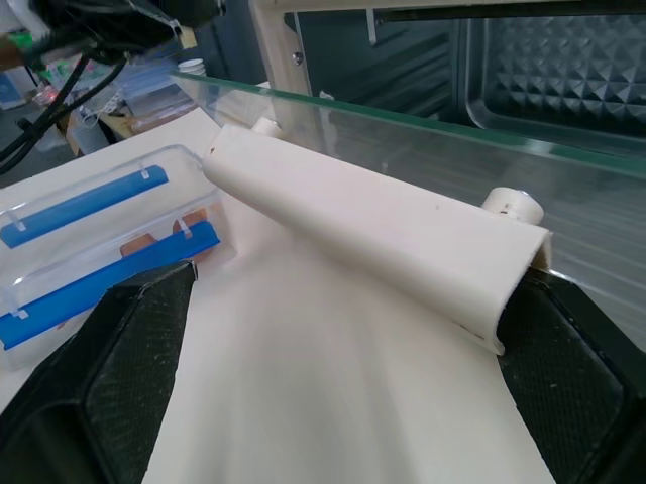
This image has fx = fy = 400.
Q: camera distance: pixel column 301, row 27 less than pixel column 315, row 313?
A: Yes
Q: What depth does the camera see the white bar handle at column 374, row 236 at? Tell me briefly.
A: It's about 3.9 inches away.
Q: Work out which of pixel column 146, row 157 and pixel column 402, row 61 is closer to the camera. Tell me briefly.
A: Should be pixel column 402, row 61.
